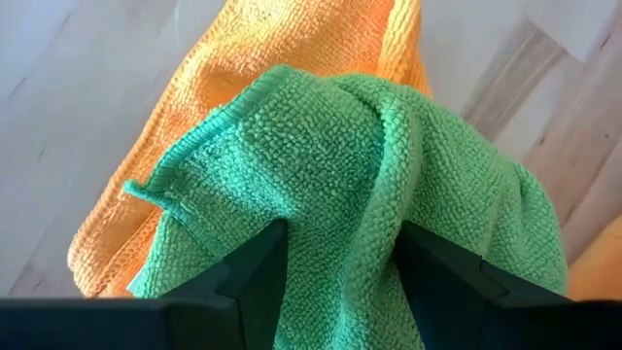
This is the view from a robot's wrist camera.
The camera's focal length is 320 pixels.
The end effector points straight at the orange towel at column 243, row 58 after shifting 3.7 centimetres to the left and 5.7 centimetres up.
The TCP must translate sideways to align with the lime green microfiber towel at column 330, row 156, by 0.5 centimetres to the left.
In the gripper's forward direction, the gap from the tips to the orange towel at column 243, row 58 measures 2.9 centimetres.
